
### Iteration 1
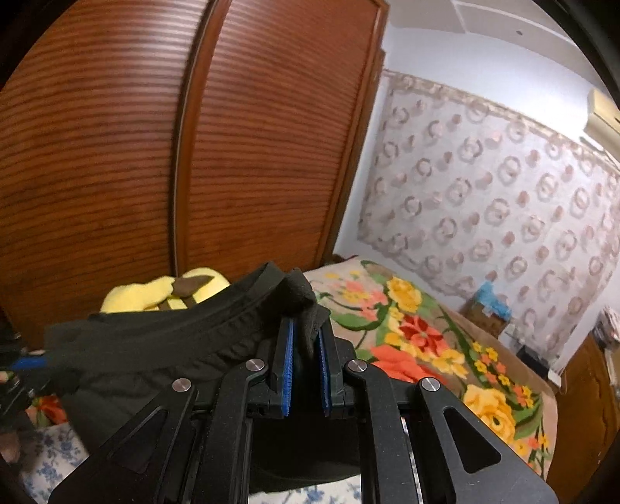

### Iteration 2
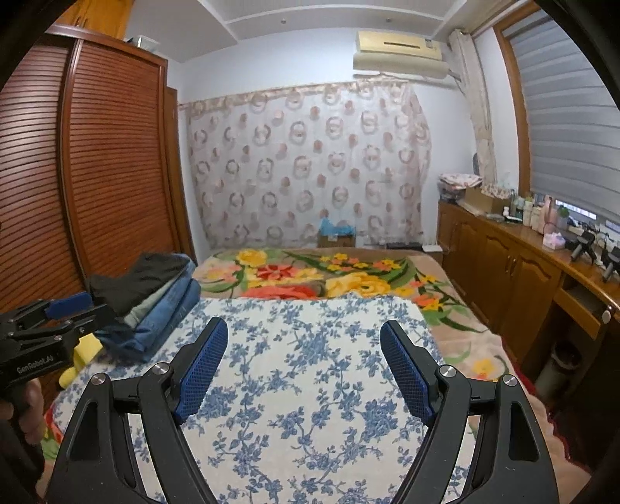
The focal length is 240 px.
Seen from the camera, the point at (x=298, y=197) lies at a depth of 2138 mm.
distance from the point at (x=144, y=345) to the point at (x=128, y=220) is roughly 877 mm
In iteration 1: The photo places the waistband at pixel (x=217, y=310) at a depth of 139 mm.
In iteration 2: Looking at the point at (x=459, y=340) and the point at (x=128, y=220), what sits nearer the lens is the point at (x=459, y=340).
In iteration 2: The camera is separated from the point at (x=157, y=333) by 377 mm.
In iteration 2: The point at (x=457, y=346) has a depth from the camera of 641 mm.
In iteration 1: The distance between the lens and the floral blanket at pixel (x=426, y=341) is 833 mm.
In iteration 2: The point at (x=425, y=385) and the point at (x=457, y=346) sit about 792 mm from each other.
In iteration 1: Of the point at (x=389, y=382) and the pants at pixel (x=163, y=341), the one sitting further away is the pants at pixel (x=163, y=341).
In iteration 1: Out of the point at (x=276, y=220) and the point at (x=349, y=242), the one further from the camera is the point at (x=349, y=242).
